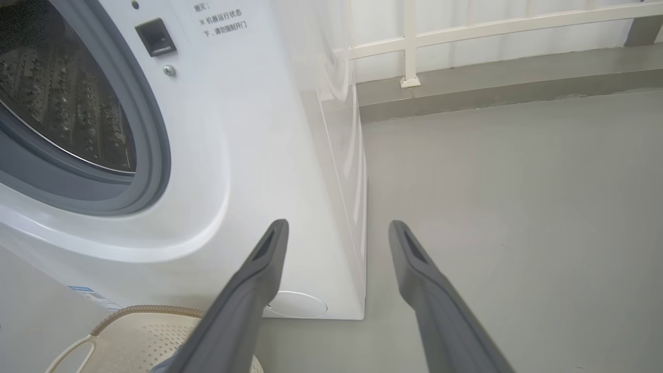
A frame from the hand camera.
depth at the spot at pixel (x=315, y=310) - 402 millimeters
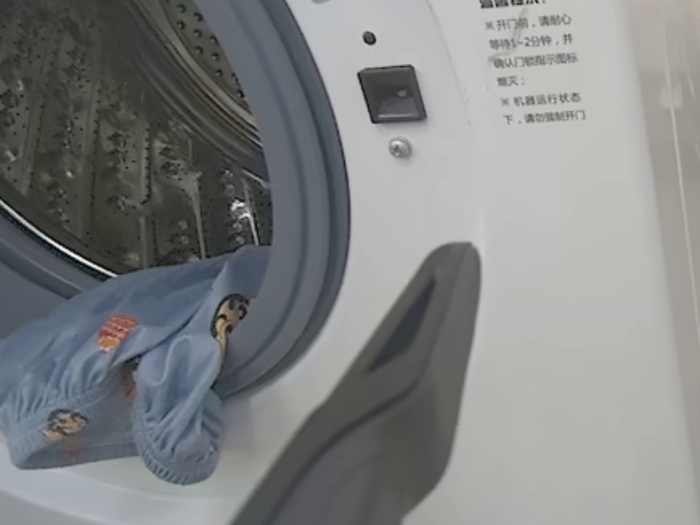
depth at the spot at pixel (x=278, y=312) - 382 millimeters
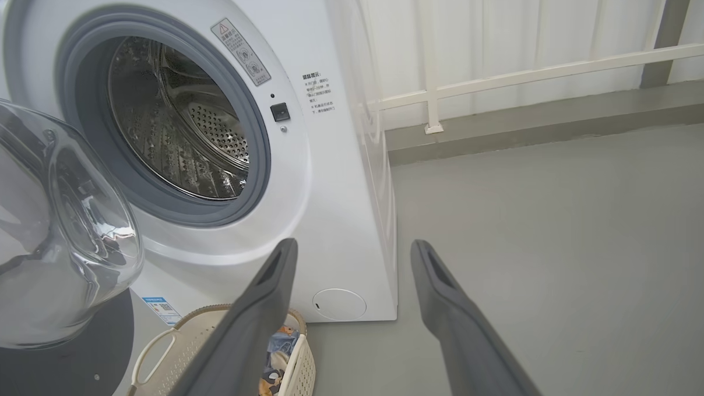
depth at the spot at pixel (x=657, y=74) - 1023 millimeters
